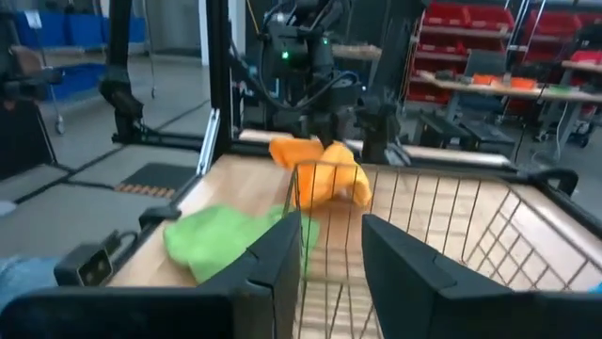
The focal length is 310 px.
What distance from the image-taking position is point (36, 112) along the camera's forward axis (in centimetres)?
229.2

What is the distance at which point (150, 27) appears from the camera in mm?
4686

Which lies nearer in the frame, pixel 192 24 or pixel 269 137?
pixel 269 137

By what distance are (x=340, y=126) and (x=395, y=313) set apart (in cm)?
46.0

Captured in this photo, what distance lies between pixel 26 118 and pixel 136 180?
0.94 meters

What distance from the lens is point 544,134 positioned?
351.1 centimetres

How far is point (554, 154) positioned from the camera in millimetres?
3149

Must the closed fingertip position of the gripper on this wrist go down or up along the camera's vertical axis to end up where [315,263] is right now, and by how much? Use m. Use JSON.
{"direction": "down", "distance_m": 0.107}

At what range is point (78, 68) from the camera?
3.48 meters

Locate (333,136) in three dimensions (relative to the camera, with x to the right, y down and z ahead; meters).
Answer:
(0.052, -0.059, 0.522)

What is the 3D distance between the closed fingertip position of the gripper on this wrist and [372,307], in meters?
0.28

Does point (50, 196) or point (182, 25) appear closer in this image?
point (50, 196)

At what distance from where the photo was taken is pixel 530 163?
2.98 metres

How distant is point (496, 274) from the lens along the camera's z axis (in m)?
0.41

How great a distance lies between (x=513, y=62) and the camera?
386.6 centimetres

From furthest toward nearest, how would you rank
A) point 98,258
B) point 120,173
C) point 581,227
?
point 120,173 → point 581,227 → point 98,258

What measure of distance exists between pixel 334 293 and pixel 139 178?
224.9cm

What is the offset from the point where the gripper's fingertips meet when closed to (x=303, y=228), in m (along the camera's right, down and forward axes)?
(-0.010, 0.069, 0.358)

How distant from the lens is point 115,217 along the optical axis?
1792 millimetres

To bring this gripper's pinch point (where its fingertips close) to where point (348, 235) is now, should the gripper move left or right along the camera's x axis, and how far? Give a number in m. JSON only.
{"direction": "right", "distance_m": 0.060}

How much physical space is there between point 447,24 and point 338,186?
4.11m

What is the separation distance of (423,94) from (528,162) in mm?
1517

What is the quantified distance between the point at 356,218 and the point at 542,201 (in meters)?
0.41

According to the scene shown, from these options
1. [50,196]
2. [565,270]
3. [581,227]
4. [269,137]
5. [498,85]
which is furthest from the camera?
[498,85]

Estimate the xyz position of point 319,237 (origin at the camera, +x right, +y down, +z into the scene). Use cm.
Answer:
(2.5, 10.1, 46.2)

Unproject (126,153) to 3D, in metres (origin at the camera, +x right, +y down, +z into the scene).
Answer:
(-1.532, -0.156, 2.636)
